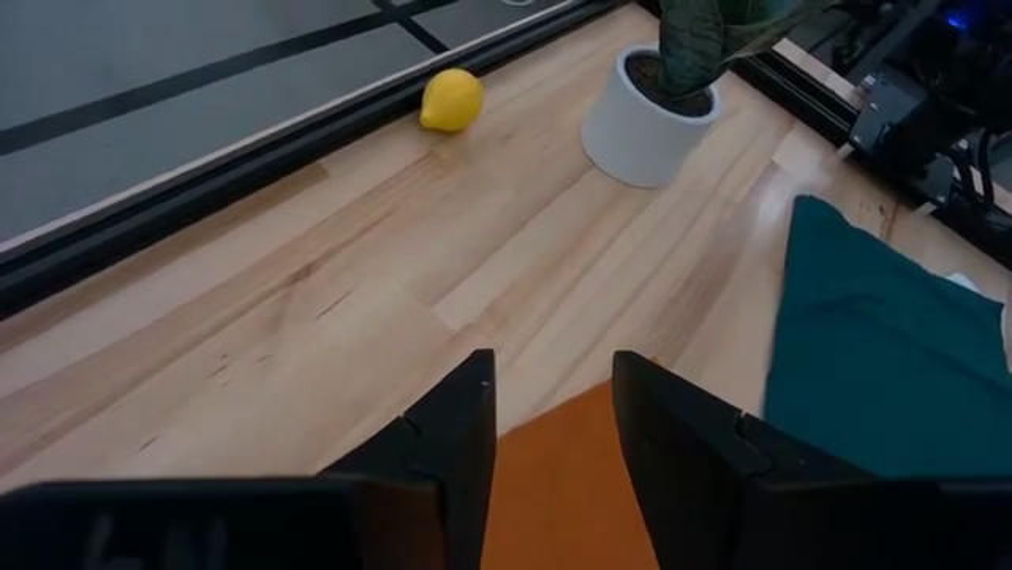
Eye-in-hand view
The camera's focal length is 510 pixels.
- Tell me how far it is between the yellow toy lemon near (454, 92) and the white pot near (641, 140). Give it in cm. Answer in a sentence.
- The actual distance between the yellow toy lemon near (454, 92) and the white pot near (641, 140) is close to 15.0 centimetres.
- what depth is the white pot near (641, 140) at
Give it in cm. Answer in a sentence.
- Along the camera's viewing axis, the white pot near (641, 140) is 40.5 centimetres out.
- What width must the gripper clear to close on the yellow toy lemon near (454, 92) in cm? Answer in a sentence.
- The physical width of the yellow toy lemon near (454, 92) comes out to 4.3 centimetres.
